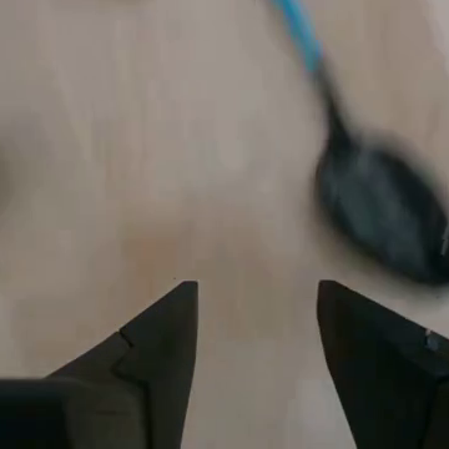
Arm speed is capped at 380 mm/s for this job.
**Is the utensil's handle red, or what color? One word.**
Blue

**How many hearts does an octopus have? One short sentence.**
An octopus has three hearts.

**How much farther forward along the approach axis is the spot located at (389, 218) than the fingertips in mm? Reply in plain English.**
Approx. 27 millimetres.

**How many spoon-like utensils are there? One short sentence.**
There is one spoon-like utensil.

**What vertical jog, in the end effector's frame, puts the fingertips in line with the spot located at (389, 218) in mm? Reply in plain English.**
Just 12 millimetres up.

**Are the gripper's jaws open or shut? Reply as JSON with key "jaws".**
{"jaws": "open"}

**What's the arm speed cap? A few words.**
380 mm/s

